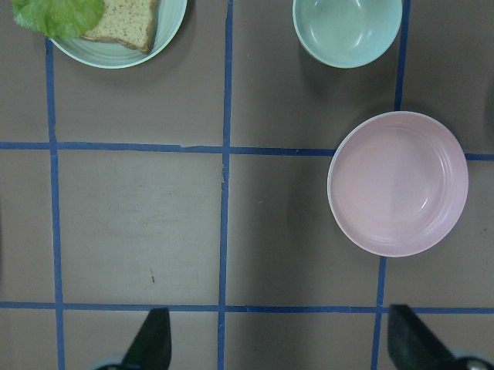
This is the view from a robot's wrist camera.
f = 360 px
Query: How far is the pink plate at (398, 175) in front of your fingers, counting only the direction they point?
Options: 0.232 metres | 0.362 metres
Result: 0.362 metres
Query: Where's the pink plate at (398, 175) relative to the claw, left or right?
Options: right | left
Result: right
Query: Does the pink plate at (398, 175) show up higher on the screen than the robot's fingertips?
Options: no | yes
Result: yes
